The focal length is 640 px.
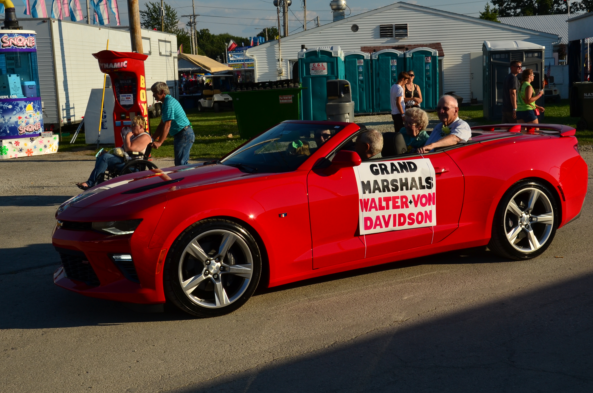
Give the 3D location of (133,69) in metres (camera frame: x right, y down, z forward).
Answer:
(-3.40, -2.65, 13.54)

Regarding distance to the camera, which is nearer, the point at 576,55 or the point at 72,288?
the point at 72,288

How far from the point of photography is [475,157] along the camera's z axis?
544 cm

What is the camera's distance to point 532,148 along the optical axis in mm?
5695

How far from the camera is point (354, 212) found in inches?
193

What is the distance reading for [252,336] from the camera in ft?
13.9

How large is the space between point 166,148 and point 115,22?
2717 cm

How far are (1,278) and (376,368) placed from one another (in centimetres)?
369

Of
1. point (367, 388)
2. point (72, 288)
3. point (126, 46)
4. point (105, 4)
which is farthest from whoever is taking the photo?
point (105, 4)

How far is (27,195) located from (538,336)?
28.6ft

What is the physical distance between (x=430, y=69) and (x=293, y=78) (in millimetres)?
7478

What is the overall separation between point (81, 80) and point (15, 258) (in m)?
17.1

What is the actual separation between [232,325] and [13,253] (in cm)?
328

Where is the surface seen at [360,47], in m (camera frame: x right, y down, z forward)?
(3.29, -7.60, 32.79)

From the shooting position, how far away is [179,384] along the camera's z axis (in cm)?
358

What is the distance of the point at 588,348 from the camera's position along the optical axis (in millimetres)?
3814

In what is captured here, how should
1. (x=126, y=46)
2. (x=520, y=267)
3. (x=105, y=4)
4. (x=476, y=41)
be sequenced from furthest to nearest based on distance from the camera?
1. (x=105, y=4)
2. (x=476, y=41)
3. (x=126, y=46)
4. (x=520, y=267)

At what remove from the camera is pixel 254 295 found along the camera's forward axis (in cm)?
505

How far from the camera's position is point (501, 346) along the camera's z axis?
390cm

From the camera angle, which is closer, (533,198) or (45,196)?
(533,198)

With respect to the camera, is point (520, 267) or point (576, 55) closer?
point (520, 267)

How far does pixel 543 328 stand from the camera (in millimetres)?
4166

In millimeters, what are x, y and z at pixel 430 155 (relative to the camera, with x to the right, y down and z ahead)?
(1115, -341, 5305)
